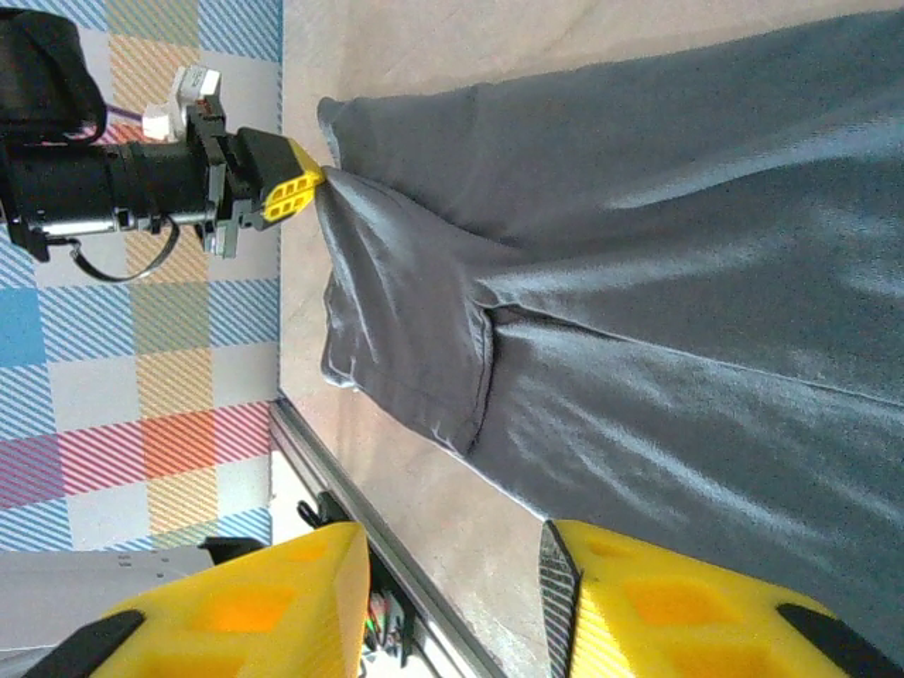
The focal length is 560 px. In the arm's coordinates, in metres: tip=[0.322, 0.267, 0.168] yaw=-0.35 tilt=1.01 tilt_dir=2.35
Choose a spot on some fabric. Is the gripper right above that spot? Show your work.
Fabric: pixel (616, 278)
Where the gripper would land: (844, 419)
Offset right in the picture ≈ -0.093 m
Offset up in the picture ≈ 0.048 m
Picture right, in the arm's axes = (cos(yaw), sin(yaw)) = (cos(-0.35), sin(-0.35)) = (0.939, -0.343)
Picture up, in the arm's axes = (-sin(yaw), cos(yaw)) = (0.343, 0.939)
Move = offset right × picture right + offset up × picture up = -0.093 × (0.939, -0.343) + 0.048 × (0.343, 0.939) = (-0.071, 0.077) m
New position = tip + move = (0.322, 0.267) + (-0.071, 0.077) = (0.251, 0.344) m
Distance to move = √((-0.071)² + 0.077²) = 0.105 m
Lined up (within 0.02 m)? 0.105 ≥ 0.02, so no
